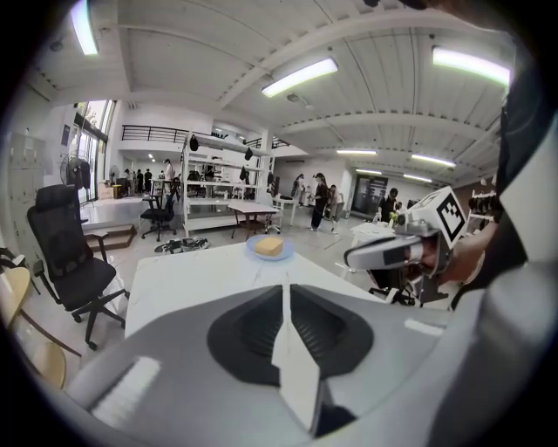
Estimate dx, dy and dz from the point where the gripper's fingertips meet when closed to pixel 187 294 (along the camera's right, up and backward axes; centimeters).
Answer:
(-29.6, -16.6, -20.9)

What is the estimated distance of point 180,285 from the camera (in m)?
0.345

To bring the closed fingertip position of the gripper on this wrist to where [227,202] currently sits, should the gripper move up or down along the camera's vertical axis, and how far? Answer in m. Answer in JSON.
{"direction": "up", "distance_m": 0.469}

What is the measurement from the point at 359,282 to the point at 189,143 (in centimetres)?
341.4

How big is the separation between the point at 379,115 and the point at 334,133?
160.9cm

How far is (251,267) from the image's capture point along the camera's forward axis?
1.686ft

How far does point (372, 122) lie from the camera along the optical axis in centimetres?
195.7

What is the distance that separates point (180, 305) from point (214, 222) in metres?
2.685

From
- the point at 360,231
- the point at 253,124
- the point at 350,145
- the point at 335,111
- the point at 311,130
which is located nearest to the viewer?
the point at 360,231

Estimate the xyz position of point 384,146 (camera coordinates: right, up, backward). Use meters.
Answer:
(3.135, 2.339, -3.086)

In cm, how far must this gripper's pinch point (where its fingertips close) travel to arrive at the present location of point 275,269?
44.1

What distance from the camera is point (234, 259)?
0.547 m

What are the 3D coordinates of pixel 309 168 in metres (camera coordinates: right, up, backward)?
(1.306, 2.520, -5.757)

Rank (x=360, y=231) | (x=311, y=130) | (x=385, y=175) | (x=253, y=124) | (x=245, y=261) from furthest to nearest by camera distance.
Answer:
(x=385, y=175) > (x=311, y=130) > (x=253, y=124) > (x=360, y=231) > (x=245, y=261)

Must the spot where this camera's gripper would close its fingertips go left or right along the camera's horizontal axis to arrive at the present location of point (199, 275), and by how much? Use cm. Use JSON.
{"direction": "left", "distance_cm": 30.7}

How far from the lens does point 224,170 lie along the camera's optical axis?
685.3 cm

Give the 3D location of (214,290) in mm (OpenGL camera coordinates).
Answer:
(-213, -216, -365)

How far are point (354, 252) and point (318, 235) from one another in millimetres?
3336

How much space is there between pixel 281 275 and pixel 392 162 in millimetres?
6381

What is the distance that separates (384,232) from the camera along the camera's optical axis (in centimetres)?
122.4

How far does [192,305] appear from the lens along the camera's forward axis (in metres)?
0.291

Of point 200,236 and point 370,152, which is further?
point 370,152

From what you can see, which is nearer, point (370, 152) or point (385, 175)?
point (370, 152)

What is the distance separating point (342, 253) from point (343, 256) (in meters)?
0.110

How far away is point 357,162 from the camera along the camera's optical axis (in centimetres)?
542.6

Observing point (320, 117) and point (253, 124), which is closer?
point (320, 117)

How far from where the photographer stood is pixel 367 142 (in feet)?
10.641
